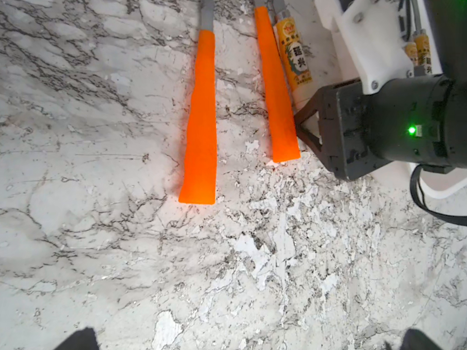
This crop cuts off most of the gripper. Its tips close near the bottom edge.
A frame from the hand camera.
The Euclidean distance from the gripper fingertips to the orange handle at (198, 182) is 0.17 metres.
